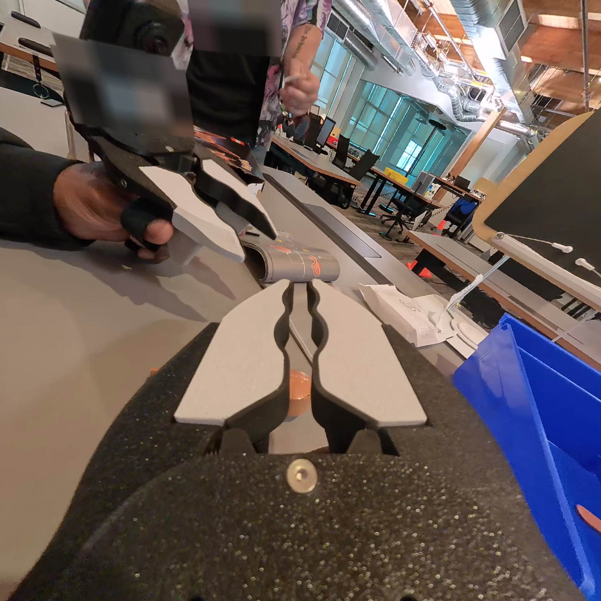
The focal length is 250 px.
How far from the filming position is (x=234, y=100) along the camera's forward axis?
80.0cm

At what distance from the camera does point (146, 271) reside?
0.875 ft

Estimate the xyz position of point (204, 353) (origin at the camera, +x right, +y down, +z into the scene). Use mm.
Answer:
(-31, 17, 82)

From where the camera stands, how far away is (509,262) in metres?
2.18

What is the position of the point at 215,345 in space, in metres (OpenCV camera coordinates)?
(-0.028, 0.015, 0.085)

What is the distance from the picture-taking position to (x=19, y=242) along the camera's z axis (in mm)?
232

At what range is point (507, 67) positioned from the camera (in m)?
3.59

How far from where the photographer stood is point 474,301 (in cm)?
178.5

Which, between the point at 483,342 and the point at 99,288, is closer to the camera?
the point at 99,288

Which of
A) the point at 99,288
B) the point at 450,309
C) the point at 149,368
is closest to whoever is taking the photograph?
the point at 149,368

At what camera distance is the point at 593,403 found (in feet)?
0.94

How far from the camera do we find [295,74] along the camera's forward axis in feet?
1.89

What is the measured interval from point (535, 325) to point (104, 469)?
170.4cm

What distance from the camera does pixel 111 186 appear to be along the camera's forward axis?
0.20m

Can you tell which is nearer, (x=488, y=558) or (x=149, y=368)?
(x=488, y=558)

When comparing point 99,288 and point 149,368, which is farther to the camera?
point 99,288

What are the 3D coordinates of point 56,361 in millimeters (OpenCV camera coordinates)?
(-162, 41, 170)

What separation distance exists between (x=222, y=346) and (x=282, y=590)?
59mm

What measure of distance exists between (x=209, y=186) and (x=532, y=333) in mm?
386

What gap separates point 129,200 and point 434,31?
724.4cm

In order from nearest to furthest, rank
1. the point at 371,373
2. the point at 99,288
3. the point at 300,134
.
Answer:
the point at 371,373, the point at 99,288, the point at 300,134

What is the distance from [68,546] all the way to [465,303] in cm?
244.6

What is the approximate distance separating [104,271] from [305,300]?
0.22 metres
